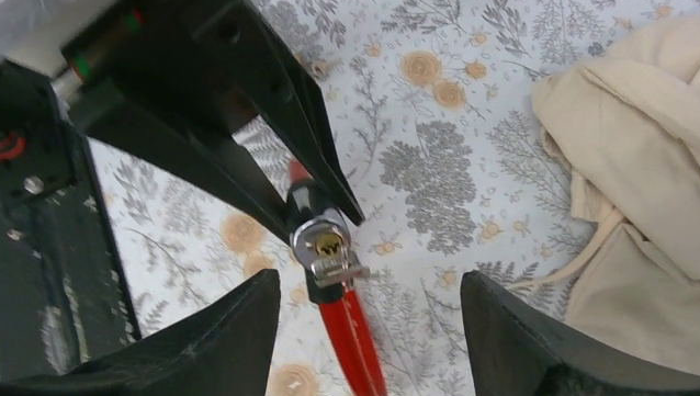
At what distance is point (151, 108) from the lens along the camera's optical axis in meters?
0.179

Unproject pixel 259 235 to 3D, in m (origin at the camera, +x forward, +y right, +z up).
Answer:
(0.440, -0.083, -0.035)

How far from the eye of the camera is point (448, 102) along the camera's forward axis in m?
0.468

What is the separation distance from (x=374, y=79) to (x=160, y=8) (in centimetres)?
33.5

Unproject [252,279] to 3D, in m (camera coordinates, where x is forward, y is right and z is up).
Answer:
(0.131, -0.027, -0.022)

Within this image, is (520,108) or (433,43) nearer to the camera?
(520,108)

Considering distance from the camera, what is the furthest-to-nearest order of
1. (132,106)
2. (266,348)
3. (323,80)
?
1. (323,80)
2. (132,106)
3. (266,348)

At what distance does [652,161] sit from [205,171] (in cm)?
34.4

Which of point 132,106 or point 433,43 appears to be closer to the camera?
point 132,106

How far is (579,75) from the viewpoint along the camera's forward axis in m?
0.392

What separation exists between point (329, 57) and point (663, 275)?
364 millimetres

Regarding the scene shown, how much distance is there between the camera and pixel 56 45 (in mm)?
164

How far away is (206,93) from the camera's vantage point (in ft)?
0.686

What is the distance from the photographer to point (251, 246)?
0.438 m

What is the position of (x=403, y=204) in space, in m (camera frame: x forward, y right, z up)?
(0.439, 0.050, -0.006)

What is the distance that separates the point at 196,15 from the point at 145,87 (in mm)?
39

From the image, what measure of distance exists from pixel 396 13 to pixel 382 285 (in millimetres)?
286

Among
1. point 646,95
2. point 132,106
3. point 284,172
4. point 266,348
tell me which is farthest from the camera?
point 284,172

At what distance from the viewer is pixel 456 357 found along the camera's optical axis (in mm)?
392

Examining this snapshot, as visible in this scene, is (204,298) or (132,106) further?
(204,298)

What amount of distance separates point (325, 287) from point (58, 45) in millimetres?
137

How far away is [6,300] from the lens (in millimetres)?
437

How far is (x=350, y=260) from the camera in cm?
19.0
